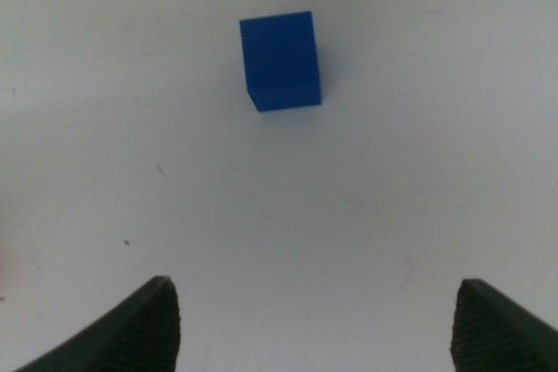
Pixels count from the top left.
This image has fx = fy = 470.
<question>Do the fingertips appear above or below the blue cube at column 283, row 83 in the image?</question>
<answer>Below</answer>
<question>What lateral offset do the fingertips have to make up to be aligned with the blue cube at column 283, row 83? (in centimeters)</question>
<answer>Left: 1.2 cm</answer>
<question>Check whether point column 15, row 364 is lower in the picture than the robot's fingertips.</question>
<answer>Yes</answer>
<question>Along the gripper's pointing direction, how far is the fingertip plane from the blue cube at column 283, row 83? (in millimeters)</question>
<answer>214 mm</answer>
